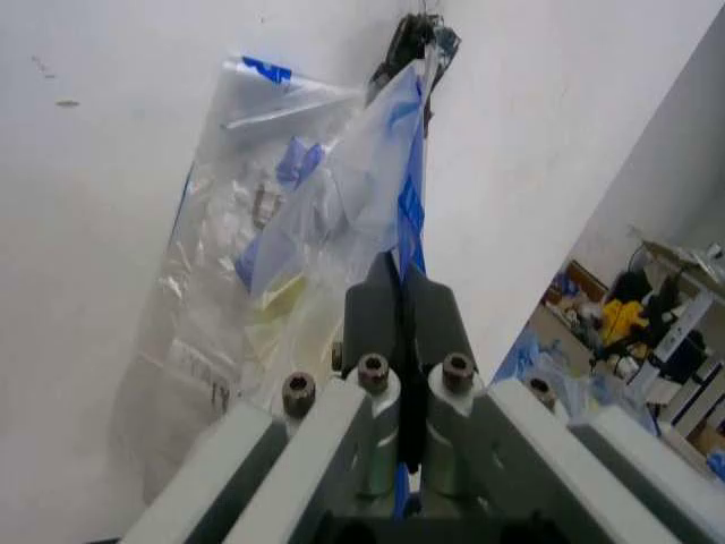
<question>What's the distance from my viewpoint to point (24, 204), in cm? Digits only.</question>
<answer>27.5</answer>
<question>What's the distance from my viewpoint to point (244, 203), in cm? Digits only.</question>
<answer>33.1</answer>
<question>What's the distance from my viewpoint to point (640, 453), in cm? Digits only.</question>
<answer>6.4</answer>
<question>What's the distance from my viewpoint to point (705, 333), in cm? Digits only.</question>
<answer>235.4</answer>
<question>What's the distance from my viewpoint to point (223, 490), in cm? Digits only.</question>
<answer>6.1</answer>
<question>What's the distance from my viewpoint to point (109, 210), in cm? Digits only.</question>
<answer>30.3</answer>
